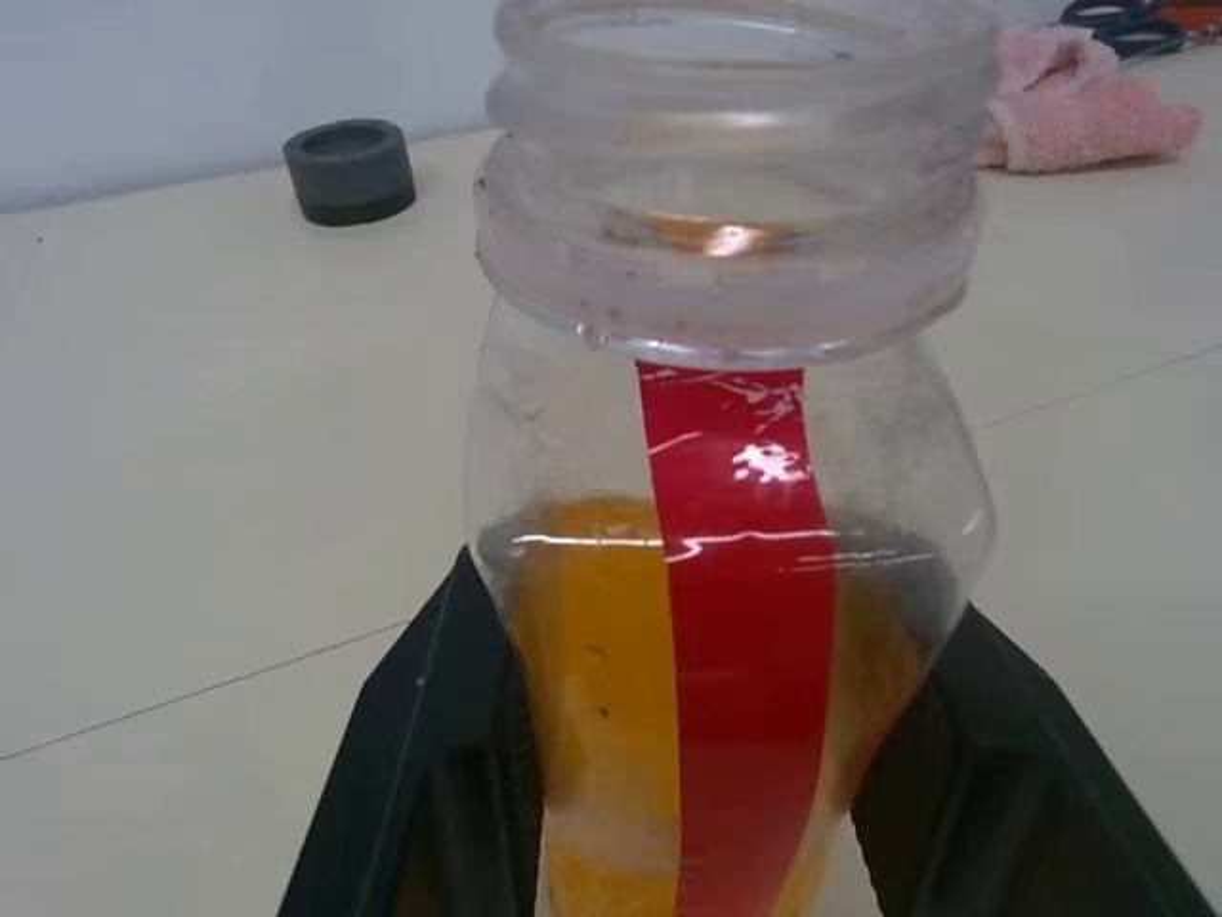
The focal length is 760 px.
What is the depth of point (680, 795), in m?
0.07
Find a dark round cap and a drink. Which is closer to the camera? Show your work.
Dark round cap: at (354, 170), depth ≈ 37.9 cm
Drink: at (594, 709), depth ≈ 6.4 cm
Comparison: 6.4 < 37.9
Closer to the camera: drink
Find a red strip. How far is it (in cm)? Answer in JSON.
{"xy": [743, 633], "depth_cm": 5.9}
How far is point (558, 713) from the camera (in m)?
0.07
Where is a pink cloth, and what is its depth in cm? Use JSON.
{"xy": [1079, 100], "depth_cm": 40.0}
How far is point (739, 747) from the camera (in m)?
0.06
